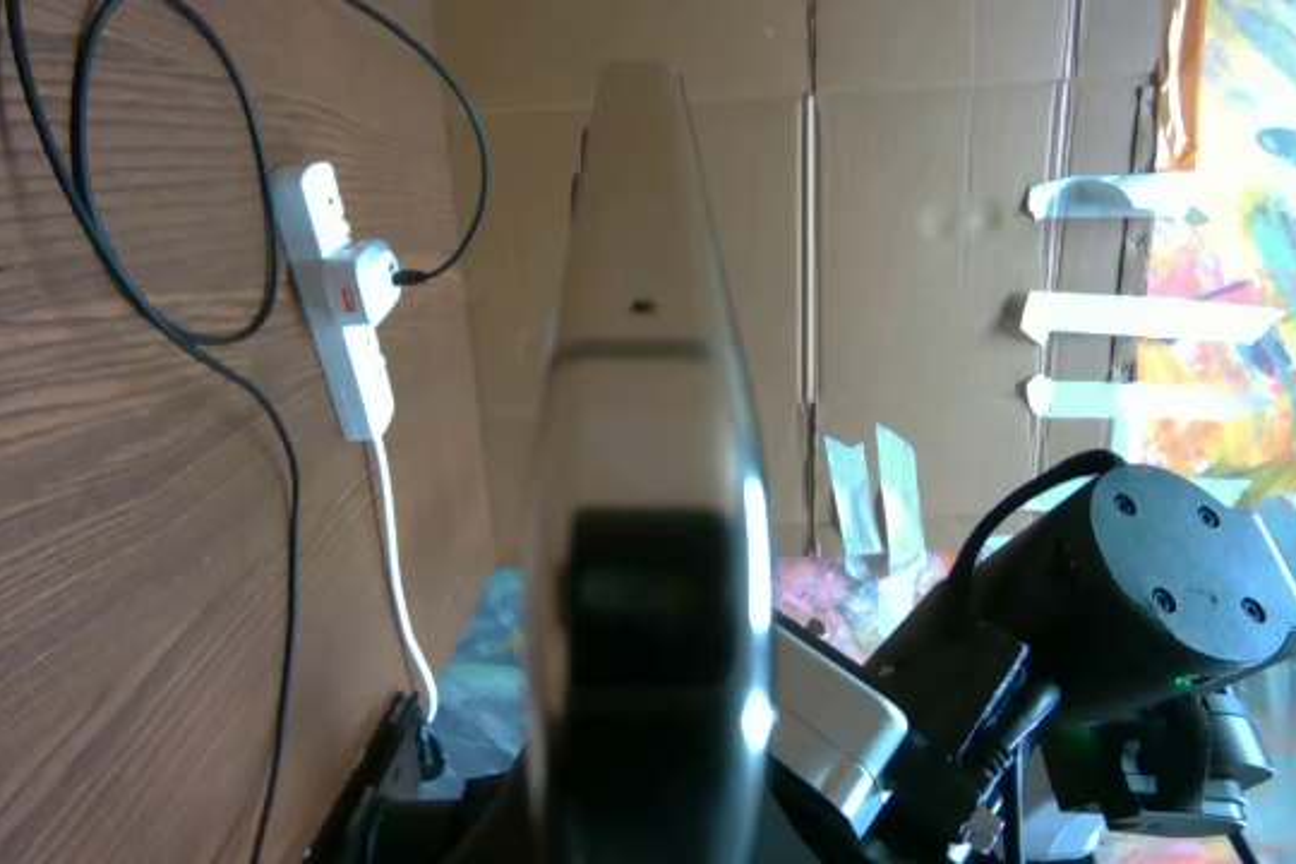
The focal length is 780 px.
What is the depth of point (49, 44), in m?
0.33
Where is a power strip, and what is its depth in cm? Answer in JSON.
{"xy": [342, 267], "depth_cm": 52.0}
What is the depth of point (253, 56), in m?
0.49
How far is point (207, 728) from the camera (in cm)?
41.1
